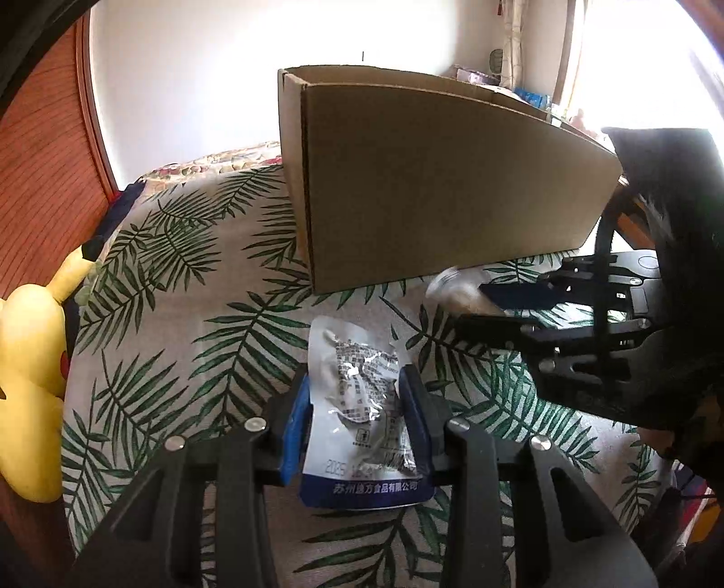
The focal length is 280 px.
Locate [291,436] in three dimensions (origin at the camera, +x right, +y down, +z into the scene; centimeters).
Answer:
(-2.1, 4.2, 7.6)

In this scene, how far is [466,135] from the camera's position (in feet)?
0.35

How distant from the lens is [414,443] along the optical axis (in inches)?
3.36

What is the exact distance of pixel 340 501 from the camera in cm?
8.2

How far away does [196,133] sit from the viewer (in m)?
1.37

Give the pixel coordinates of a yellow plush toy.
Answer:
[32, 371]

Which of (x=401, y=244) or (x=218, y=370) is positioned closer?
(x=218, y=370)

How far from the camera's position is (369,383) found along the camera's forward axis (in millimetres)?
111

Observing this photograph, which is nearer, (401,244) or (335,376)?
(335,376)

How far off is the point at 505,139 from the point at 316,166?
3.86 inches

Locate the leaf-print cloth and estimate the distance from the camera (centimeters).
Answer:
(204,317), 15.5 centimeters

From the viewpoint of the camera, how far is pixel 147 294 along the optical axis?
0.532 feet

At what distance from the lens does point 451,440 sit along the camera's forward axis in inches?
2.89

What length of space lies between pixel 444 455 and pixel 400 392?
0.144 feet

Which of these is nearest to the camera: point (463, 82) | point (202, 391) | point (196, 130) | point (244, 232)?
point (202, 391)

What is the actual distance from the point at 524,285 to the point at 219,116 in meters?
1.98

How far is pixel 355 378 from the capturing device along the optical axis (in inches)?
4.36

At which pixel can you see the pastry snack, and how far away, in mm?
(453, 290), 170 mm

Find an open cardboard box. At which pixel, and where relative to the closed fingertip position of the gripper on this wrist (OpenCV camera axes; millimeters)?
(430,181), offset (35, -94, -4)

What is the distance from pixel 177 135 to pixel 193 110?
0.21 meters

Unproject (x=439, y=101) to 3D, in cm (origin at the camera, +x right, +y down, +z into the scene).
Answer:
(3.3, -8.4, 9.1)
